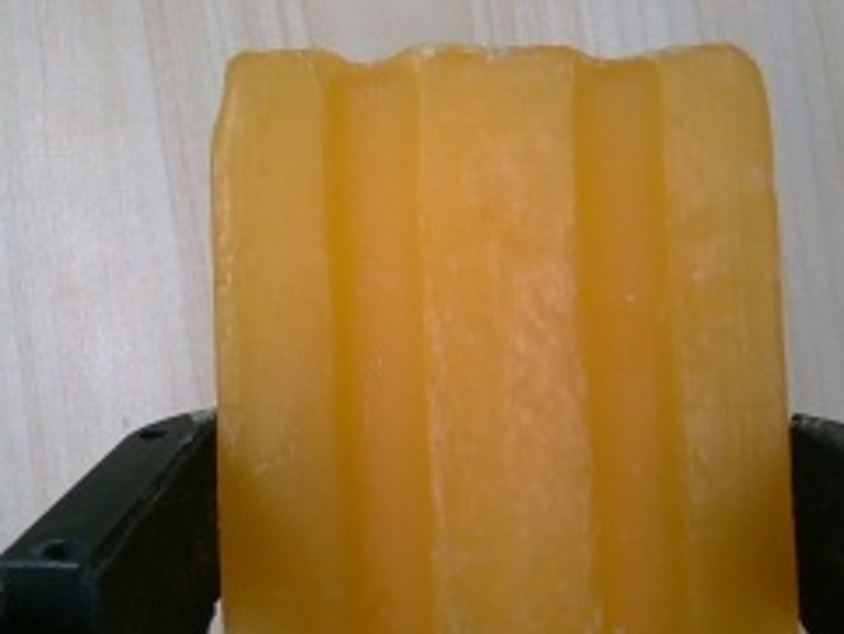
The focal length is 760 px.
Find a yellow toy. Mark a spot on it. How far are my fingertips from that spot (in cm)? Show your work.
Where the fingertips would meet: at (485, 457), depth ≈ 11.2 cm
Yellow toy: at (502, 436), depth ≈ 8.0 cm
Ahead = object depth - fingertip depth = 8.0 - 11.2 = -3.2 cm
Right of the fingertips ≈ -0.1 cm
Down from the fingertips ≈ -0.5 cm
Total distance = √(ahead² + right² + down²) = √((-3.2)² + (-0.1)² + (-0.5)²) = 3.2 cm
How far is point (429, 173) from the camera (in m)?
0.081
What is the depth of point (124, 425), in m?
0.174
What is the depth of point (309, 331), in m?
0.081
